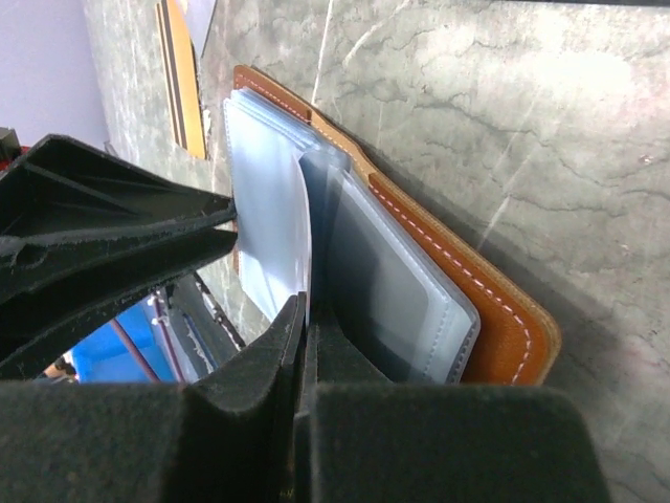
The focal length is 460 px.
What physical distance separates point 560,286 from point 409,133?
4.9cm

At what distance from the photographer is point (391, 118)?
0.375ft

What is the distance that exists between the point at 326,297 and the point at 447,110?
6.9 centimetres

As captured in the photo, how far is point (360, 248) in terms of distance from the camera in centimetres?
12.3

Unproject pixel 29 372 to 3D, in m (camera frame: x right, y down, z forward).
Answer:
(-0.113, 0.045, 0.165)

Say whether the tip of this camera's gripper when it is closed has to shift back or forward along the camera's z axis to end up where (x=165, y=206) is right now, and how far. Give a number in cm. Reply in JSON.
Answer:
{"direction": "forward", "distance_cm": 3.6}

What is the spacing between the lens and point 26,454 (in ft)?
0.10

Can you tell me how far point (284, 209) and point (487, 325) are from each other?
0.09 m

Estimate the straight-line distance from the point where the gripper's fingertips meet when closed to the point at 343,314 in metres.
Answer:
0.01

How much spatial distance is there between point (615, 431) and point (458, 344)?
3.1 centimetres

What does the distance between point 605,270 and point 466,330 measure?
0.092 feet

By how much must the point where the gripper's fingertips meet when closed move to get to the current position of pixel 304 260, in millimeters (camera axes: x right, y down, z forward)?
(-2, -15, 1)

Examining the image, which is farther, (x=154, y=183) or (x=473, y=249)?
(x=154, y=183)

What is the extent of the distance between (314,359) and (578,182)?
0.06m

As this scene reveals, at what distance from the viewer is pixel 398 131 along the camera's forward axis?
0.371 ft

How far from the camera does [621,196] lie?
0.234 feet

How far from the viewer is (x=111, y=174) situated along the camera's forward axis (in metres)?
0.19

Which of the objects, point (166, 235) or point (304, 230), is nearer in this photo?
point (304, 230)

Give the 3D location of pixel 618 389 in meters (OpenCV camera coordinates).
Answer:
(0.049, 0.024, 0.079)

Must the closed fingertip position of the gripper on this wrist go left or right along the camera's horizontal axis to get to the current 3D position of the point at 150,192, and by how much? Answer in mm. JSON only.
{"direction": "left", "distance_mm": 70}

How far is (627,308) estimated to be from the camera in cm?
7.4

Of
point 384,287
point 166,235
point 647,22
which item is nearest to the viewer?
point 647,22

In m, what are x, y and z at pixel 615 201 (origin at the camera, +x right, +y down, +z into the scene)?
(0.045, -0.008, 0.072)

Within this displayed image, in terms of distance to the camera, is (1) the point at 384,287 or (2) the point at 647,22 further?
(1) the point at 384,287

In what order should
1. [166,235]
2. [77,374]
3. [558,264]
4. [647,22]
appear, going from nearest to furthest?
[647,22]
[558,264]
[166,235]
[77,374]

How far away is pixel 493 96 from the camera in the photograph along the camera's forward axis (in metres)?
0.09

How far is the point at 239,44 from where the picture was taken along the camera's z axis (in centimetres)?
18.5
